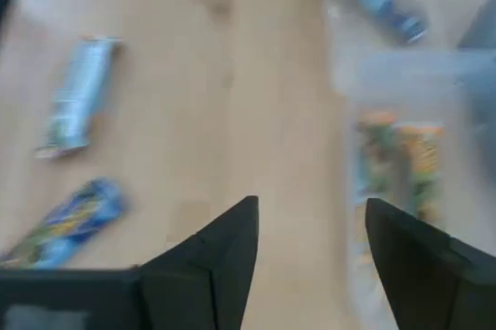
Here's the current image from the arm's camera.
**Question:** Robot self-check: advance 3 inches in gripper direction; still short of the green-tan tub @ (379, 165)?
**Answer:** yes

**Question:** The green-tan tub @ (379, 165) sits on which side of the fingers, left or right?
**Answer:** right

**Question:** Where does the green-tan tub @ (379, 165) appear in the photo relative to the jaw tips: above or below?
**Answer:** above

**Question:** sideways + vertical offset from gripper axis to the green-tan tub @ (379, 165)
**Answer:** right by 2.7 inches / down by 1.2 inches

